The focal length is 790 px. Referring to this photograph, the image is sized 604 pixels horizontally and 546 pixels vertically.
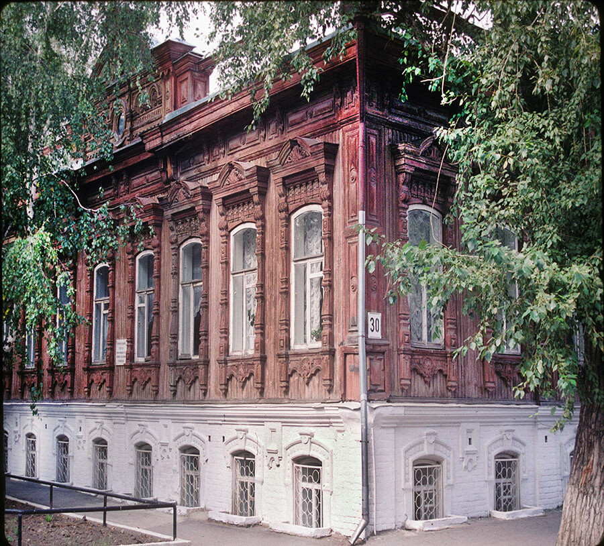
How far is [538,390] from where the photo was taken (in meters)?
11.0

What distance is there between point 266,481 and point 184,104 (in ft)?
25.5

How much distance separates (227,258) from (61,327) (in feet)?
10.1

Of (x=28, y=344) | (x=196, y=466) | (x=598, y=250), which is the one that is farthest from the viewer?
(x=28, y=344)

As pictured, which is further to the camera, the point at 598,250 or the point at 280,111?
the point at 280,111

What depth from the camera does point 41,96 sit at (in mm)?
11797

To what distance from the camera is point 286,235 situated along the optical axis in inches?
498

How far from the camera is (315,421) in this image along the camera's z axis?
11.6 m

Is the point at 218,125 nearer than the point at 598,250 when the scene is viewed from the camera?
No

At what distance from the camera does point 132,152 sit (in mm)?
16641

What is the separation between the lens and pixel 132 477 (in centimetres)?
1547

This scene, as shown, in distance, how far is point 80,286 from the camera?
18062mm

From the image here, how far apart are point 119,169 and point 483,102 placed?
9438 millimetres

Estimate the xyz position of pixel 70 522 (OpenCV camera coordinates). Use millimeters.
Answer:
(-3649, 3935, 12484)

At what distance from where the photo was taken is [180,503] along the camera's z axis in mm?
14195

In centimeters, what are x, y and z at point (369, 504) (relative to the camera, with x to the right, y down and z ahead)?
(92, 314, 1076)

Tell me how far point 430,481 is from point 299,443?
2.05 meters

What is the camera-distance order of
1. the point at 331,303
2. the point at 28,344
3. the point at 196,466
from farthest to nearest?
1. the point at 28,344
2. the point at 196,466
3. the point at 331,303

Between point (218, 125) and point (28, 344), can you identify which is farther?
point (28, 344)

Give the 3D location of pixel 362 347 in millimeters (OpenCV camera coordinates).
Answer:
(831, 1035, 10945)

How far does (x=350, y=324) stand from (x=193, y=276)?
4764mm

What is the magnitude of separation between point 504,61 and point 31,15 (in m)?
6.89

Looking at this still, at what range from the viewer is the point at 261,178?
1318cm
